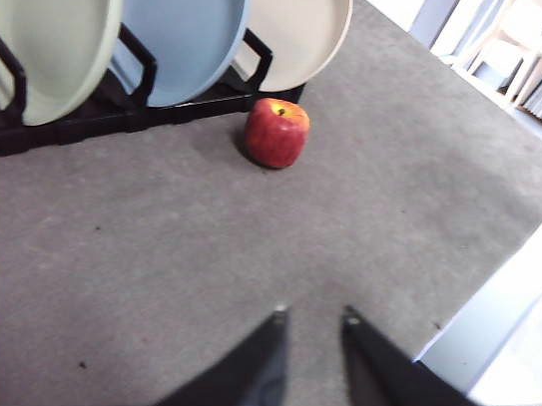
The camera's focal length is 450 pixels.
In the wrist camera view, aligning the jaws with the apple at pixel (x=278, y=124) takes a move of 4 centimetres to the left and 1 centimetre up.
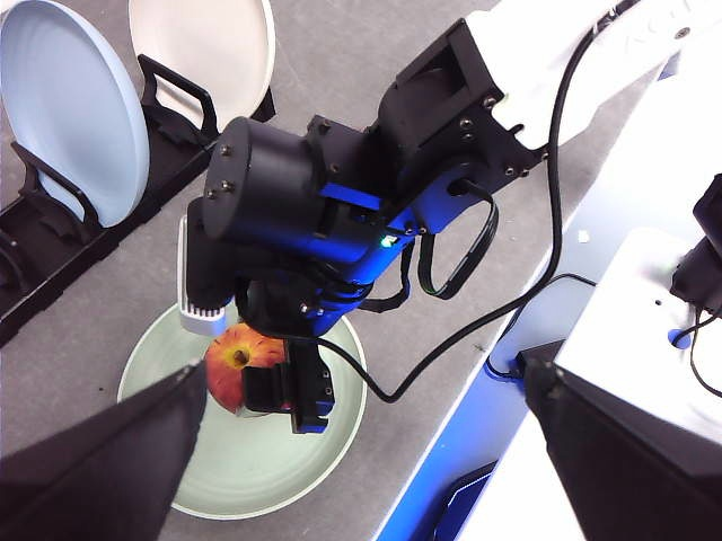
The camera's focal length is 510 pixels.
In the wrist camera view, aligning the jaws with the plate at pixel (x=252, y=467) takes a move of 9 centimetres to the left and 22 centimetres down.
